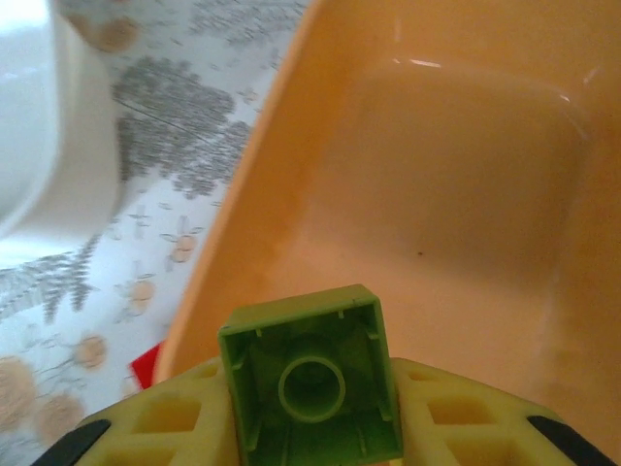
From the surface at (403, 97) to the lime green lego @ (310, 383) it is 17.9 cm.
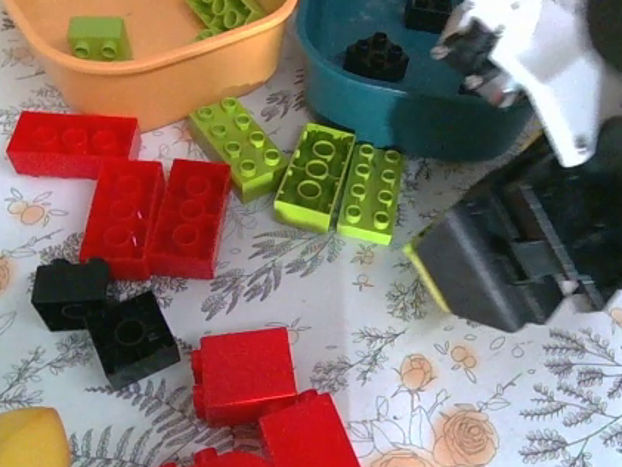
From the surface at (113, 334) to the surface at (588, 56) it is 22.8 cm.
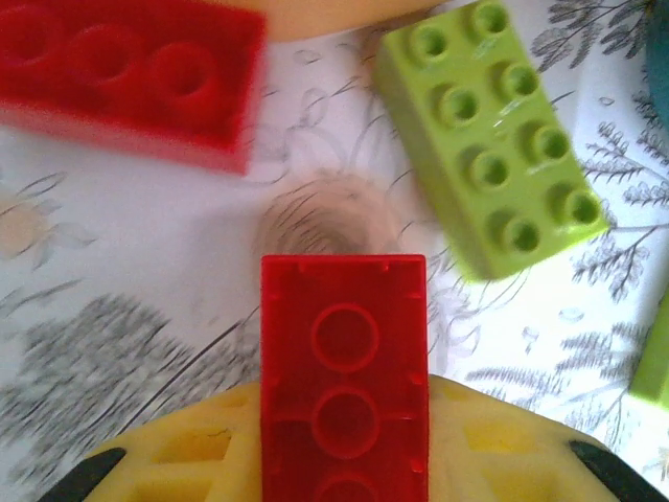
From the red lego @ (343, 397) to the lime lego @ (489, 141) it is 6.5 cm.
